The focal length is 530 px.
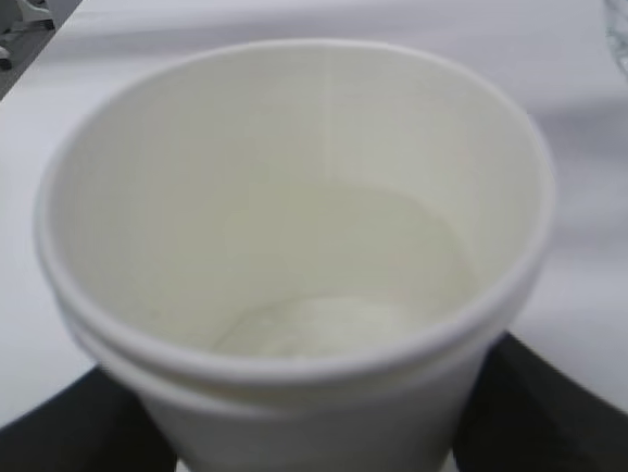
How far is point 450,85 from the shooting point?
0.093m

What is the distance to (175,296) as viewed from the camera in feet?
0.372

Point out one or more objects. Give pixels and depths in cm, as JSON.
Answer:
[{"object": "cup", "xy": [297, 301], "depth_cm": 14.4}]

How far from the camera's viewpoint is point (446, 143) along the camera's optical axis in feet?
0.326

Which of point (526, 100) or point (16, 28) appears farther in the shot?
point (16, 28)

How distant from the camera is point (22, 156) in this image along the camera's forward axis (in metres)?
0.313

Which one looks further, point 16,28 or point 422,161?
point 16,28

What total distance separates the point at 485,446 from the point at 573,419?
2.4cm

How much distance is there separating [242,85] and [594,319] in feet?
0.507

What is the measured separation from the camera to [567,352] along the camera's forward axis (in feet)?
0.599

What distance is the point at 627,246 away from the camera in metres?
0.217

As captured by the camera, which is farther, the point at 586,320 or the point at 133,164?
the point at 586,320

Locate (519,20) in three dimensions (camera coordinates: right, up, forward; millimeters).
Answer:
(160, 167, 408)

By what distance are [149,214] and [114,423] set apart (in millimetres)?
40

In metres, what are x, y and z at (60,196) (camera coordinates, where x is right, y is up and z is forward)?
(-0.037, 0.006, 0.079)

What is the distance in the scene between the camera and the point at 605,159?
263 mm

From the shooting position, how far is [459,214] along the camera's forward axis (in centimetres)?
10.2

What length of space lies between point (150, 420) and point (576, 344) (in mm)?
150
